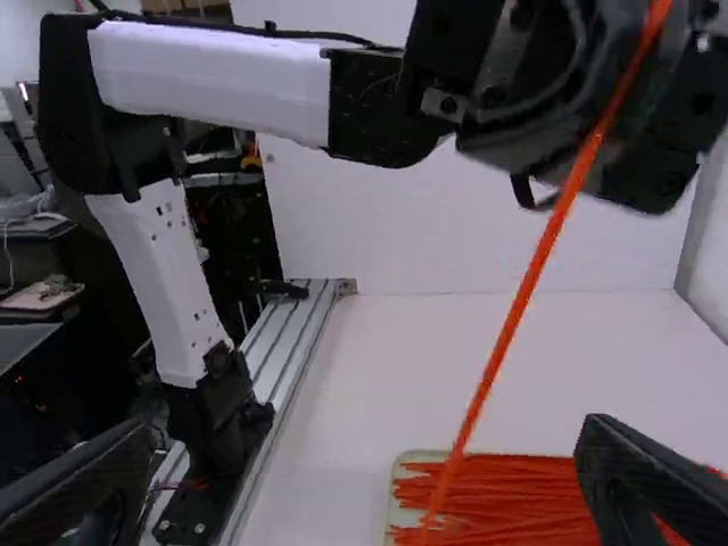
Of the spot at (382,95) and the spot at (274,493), the spot at (274,493) is lower.
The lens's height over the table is 45.4 centimetres.
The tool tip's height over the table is 38.1 centimetres.
